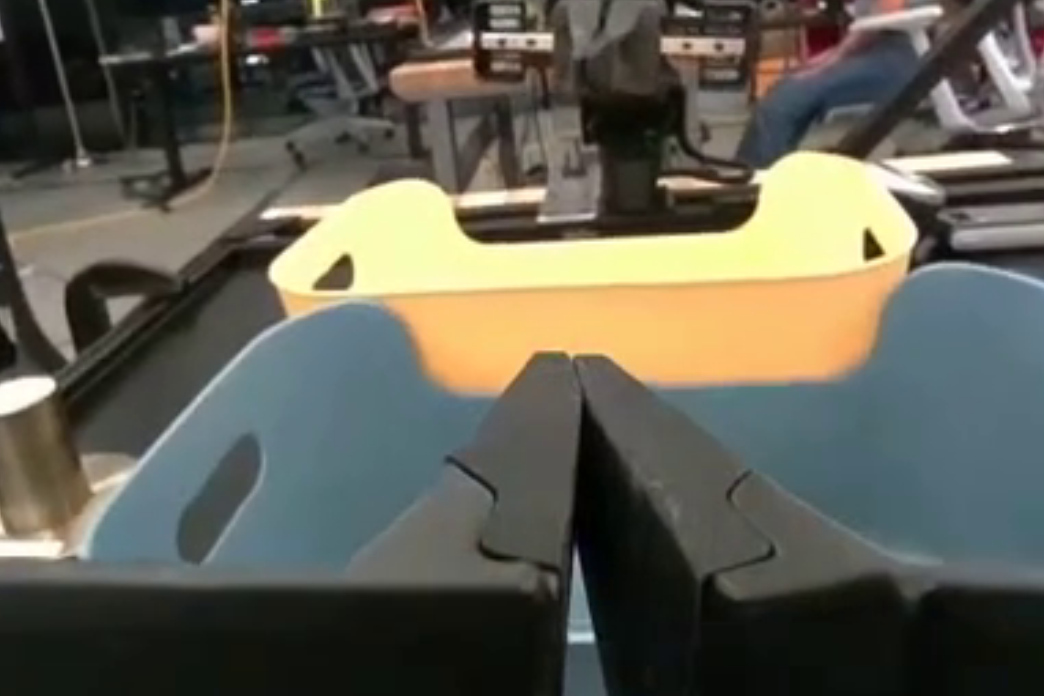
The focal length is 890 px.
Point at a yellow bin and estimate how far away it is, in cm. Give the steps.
Pixel: (746, 305)
Edges: (278, 289), (905, 262)
Apparent span = √((905 − 278)² + (289 − 262)²) = 628 px
Actual span ≈ 25.0 cm
Distance from the camera = focal length × actual span / apparent span = 890 × 25.0 / 628 = 35.4 cm
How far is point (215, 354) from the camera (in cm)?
63.3
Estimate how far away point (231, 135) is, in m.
4.668
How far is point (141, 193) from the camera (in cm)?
414.7
